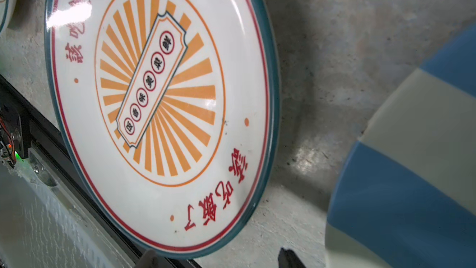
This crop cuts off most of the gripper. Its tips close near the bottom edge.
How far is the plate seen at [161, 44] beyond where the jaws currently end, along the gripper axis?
8.7 centimetres
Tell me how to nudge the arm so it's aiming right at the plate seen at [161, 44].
left by 3.3 centimetres, up by 6.4 centimetres
